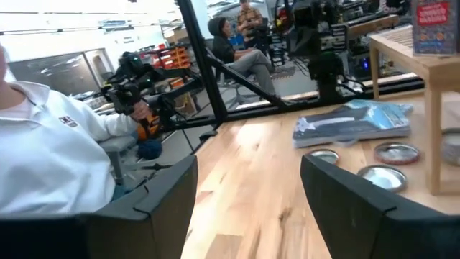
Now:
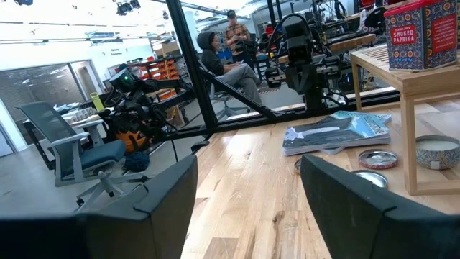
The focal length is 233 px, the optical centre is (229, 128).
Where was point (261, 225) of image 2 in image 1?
[267, 223]
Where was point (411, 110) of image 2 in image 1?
[438, 100]
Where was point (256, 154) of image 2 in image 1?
[265, 145]
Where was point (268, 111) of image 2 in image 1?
[278, 100]
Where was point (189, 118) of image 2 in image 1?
[201, 106]
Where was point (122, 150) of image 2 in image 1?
[134, 137]
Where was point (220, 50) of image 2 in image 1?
[232, 35]
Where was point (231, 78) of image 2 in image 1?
[241, 65]
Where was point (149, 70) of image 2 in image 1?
[160, 58]
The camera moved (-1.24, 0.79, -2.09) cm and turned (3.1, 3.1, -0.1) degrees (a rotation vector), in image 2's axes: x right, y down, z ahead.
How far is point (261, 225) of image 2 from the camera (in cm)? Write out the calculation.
Same point in image 1: (267, 223)
Lens distortion: small
With the camera's turn undone = (267, 223) rotated by (-3.1, -3.1, 0.1) degrees = (255, 237)
Shift in y = 237 − 225 = 12 px
Pixels from centre = 237 − 128 = 109 px
Depth = (focal length × move down − pixels from centre × move ahead) / shift = (233 × 0.79 − 109 × (-2.09)) / 12 = (184.07 − (-227.81)) / 12 = 411.88 / 12 = 34.3 cm
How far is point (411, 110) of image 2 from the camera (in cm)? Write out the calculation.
Same point in image 1: (438, 100)
Lens distortion: small
With the camera's turn undone = (438, 100) rotated by (-3.1, -3.1, 0.1) degrees = (415, 114)
Shift in x = 415 − 411 = 4 px, too small to triangulate
Depth ≈ 28.6 cm
